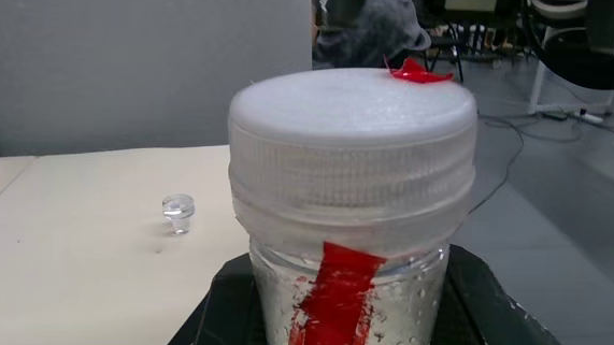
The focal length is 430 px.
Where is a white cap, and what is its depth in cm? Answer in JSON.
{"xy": [351, 157], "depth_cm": 5.3}
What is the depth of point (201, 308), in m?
0.07
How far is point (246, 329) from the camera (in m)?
0.07
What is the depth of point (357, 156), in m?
0.05
